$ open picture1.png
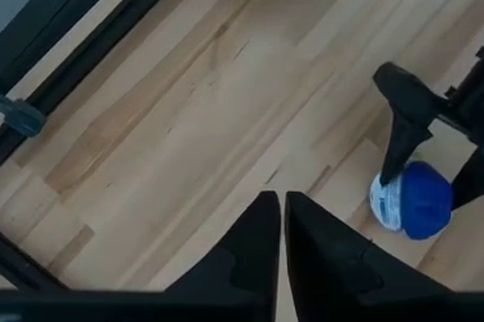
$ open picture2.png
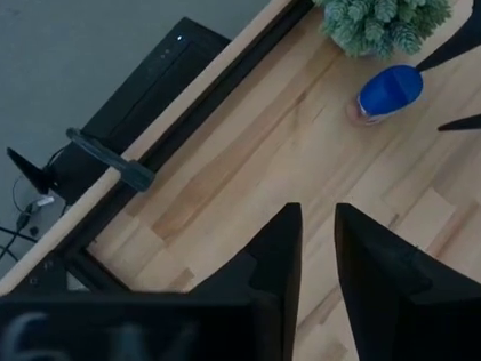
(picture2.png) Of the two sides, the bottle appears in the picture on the right.
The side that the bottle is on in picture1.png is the right.
